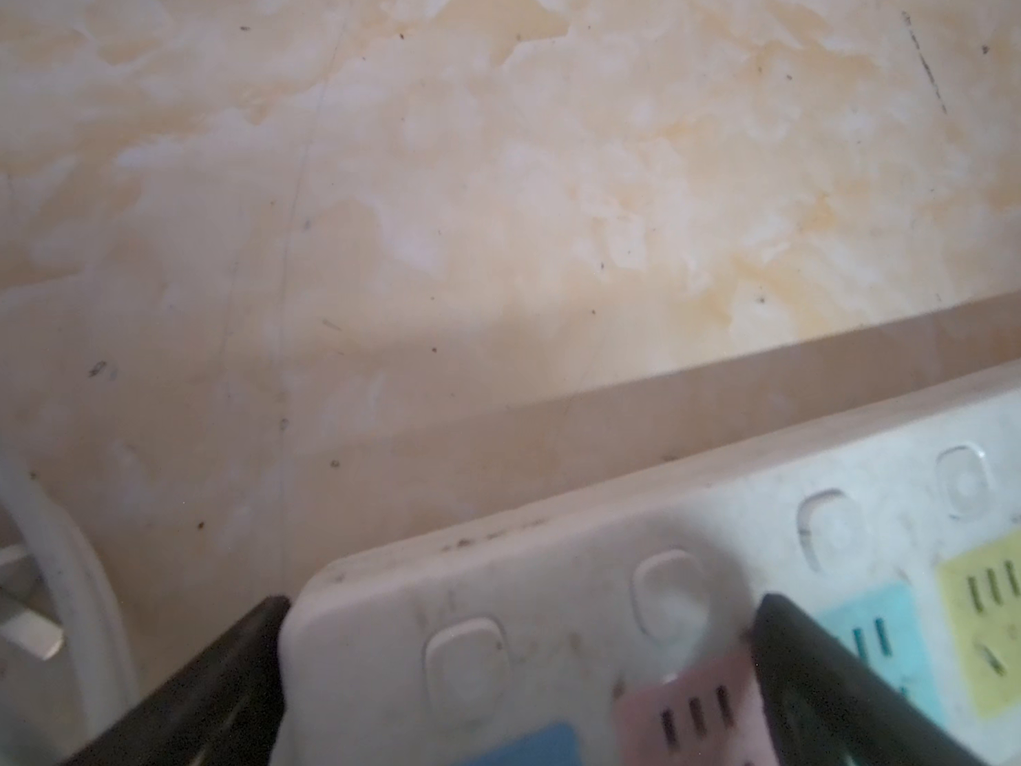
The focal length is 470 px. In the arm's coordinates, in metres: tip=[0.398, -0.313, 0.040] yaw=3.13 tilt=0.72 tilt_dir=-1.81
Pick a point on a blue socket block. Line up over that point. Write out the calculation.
Blue socket block: at (544, 753)
Spot straight below the gripper: (520, 628)
Error right in the picture ≈ 0.003 m
Error up in the picture ≈ -0.017 m
Picture right, in the arm's axes = (cos(yaw), sin(yaw)) = (cos(3.13), sin(3.13)) = (-1.000, 0.012)
Picture up, in the arm's axes = (-sin(yaw), cos(yaw)) = (-0.012, -1.000)
Move = error right * picture right + error up * picture up = 0.003 * (-1.000, 0.012) + (-0.017) * (-0.012, -1.000) = (-0.003, 0.017) m
New position = tip + move = (0.398, -0.313) + (-0.003, 0.017) = (0.395, -0.296) m
Length of the move = sqrt((-0.003)^2 + 0.017^2) = 0.017 m
Already lined up (within 0.02 m)? 0.017 < 0.02, so yes
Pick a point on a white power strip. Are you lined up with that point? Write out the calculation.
White power strip: at (957, 518)
Spot straight below the gripper: (520, 628)
Error right in the picture ≈ 0.108 m
Error up in the picture ≈ 0.018 m
Picture right, in the arm's axes = (cos(yaw), sin(yaw)) = (cos(3.13), sin(3.13)) = (-1.000, 0.012)
Picture up, in the arm's axes = (-sin(yaw), cos(yaw)) = (-0.012, -1.000)
Move = error right * picture right + error up * picture up = 0.108 * (-1.000, 0.012) + 0.018 * (-0.012, -1.000) = (-0.108, -0.017) m
New position = tip + move = (0.398, -0.313) + (-0.108, -0.017) = (0.290, -0.330) m
Length of the move = sqrt((-0.108)^2 + (-0.017)^2) = 0.109 m
Lined up (within 0.02 m)? 0.109 >= 0.02, so no
